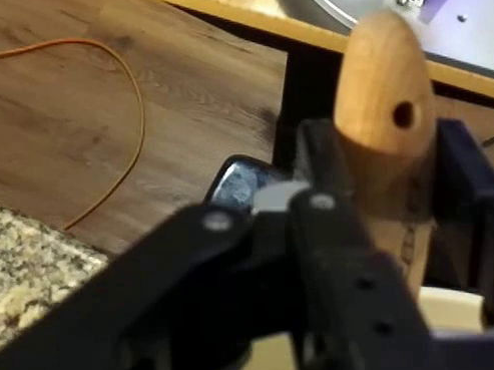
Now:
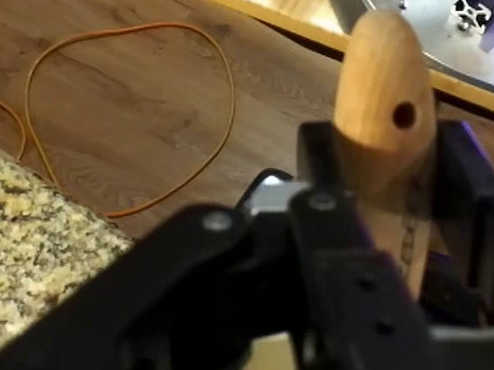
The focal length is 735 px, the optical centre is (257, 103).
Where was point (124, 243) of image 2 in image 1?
[85, 252]
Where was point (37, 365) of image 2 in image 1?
on the gripper
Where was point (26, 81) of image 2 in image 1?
out of view
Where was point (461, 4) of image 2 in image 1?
out of view
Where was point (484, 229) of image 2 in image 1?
on the gripper
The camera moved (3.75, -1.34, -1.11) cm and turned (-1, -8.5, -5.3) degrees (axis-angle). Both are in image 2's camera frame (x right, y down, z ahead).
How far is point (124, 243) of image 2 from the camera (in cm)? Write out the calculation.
Same point in image 1: (85, 252)
Lens distortion: small
Corrected for the turn = (85, 252) rotated by (1, 8.5, 5.3) degrees = (185, 224)
Disparity in x = 185 - 124 = 61 px
Pixels from centre = 185 - 257 = -72 px
Depth = (focal length × move right - pixels from centre × move ahead) / disparity = (735 × 3.75 - (-72) × (-1.11)) / 61 = (2756.25 - 79.92) / 61 = 2676.33 / 61 = 43.9 cm
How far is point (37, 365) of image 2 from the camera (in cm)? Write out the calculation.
Same point in image 1: it moves with the camera, so can't triangulate
Depth by eye ≈ 8.9 cm
